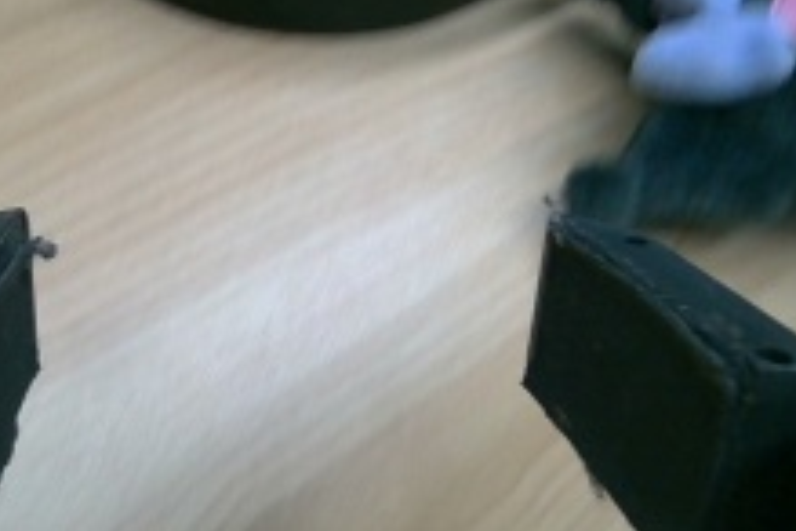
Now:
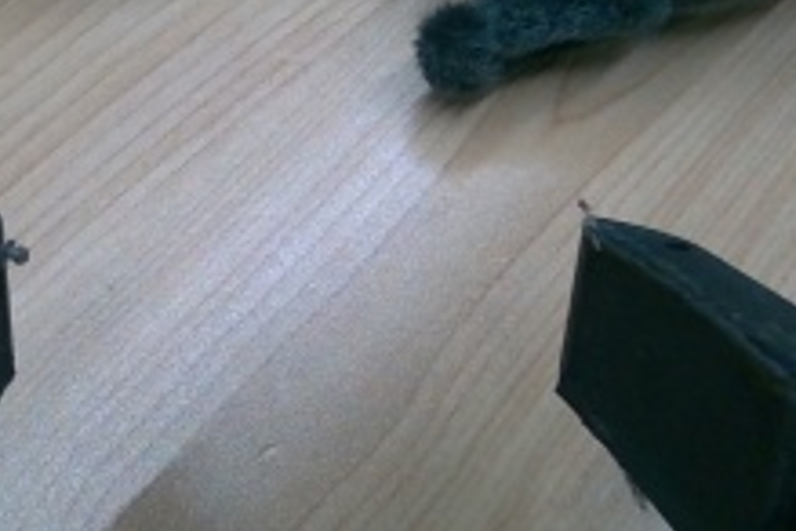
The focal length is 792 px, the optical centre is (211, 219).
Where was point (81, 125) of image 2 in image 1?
[253, 177]
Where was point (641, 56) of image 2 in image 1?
[744, 240]
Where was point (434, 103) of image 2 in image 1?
hidden
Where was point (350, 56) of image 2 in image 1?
[495, 177]
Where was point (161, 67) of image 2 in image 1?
[329, 144]
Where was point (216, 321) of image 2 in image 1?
[356, 376]
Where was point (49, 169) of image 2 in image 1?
[221, 208]
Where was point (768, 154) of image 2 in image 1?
out of view
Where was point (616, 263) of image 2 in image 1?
on the gripper
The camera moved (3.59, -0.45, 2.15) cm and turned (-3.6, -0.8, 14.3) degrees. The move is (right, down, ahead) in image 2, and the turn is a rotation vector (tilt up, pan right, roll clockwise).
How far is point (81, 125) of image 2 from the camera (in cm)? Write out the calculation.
In image 1: (253, 177)
Lens distortion: small
Without the rotation = (253, 177) rotated by (3.6, 0.8, -14.3) degrees = (246, 117)
Shift in x = 246 - 81 = 165 px
Pixels from centre = 246 - 211 = 35 px
Depth = (focal length * move right - pixels from centre * move ahead) / shift = (792 * 3.59 - 35 * 2.15) / 165 = (2843.28 - 75.25) / 165 = 2768.03 / 165 = 16.8 cm
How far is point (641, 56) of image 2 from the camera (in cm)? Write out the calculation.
In image 1: (744, 240)
Lens distortion: small
Without the rotation = (744, 240) rotated by (3.6, 0.8, -14.3) degrees = (745, 55)
Shift in x = 745 - 641 = 104 px
Pixels from centre = 745 - 211 = 534 px
Depth = (focal length * move right - pixels from centre * move ahead) / shift = (792 * 3.59 - 534 * 2.15) / 104 = (2843.28 - 1148.1) / 104 = 1695.18 / 104 = 16.3 cm
